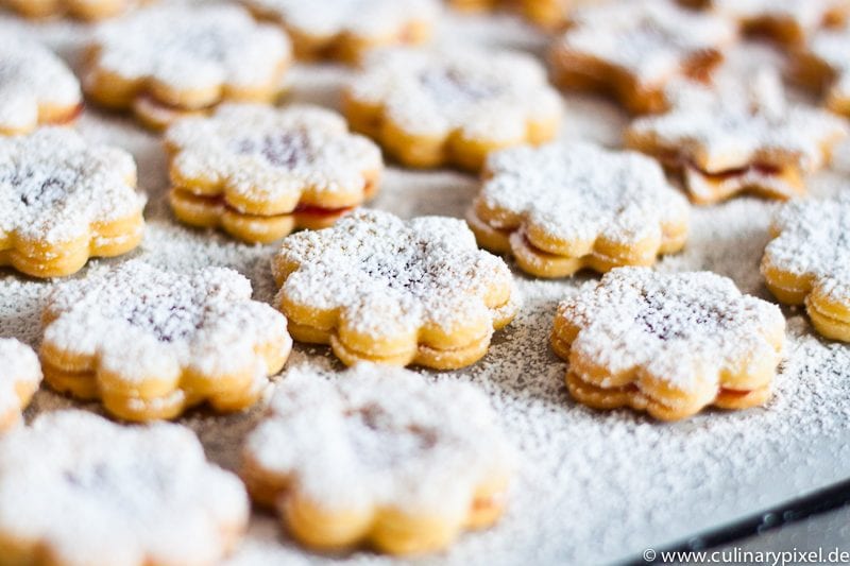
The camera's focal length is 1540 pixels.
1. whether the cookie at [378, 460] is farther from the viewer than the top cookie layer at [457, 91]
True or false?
false
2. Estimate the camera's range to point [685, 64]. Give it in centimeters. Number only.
36.5
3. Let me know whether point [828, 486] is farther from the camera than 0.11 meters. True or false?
true
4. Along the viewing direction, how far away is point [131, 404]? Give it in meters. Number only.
0.255
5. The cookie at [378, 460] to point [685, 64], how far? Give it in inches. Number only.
6.4
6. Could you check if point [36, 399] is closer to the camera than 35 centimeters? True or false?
true
